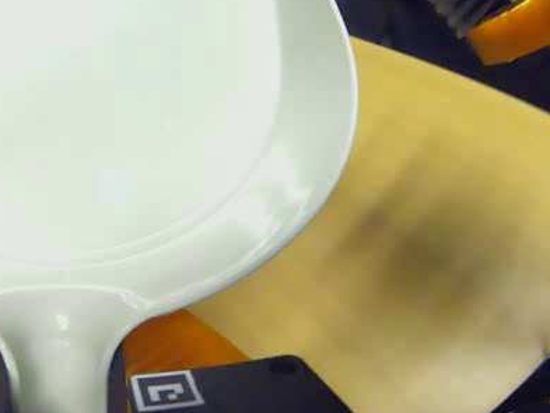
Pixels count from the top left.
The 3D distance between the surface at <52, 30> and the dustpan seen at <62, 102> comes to 1.1 in.
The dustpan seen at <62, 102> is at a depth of 4.7 in.
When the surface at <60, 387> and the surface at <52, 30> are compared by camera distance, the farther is the surface at <52, 30>.
